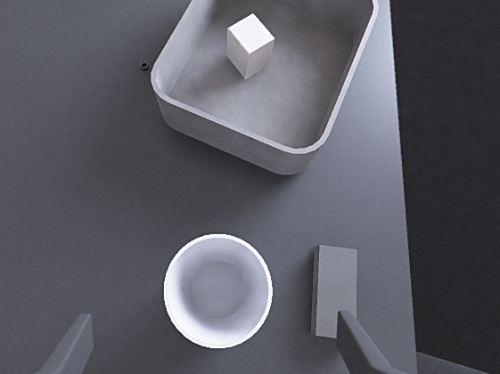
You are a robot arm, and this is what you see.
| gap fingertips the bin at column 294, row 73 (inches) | 16.8 |
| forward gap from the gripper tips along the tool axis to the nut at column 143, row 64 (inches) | 16.4 |
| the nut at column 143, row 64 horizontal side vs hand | left |
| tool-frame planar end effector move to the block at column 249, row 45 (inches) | right: 1.6, up: 4.8 |
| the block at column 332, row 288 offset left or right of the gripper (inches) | right: 4.8 |
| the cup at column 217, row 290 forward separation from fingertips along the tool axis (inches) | 10.8 |
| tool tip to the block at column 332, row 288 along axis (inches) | 10.1 |
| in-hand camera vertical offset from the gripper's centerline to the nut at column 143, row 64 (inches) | up: 4.1 |
